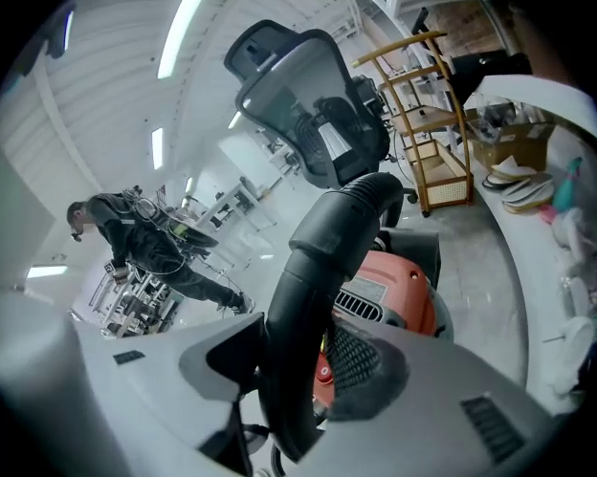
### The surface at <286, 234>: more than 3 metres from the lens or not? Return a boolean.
False

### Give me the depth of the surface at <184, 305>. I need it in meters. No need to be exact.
I'd say 2.4 metres.

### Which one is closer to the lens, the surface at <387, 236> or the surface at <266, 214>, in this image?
The surface at <387, 236> is closest.

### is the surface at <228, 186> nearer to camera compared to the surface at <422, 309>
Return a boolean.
False

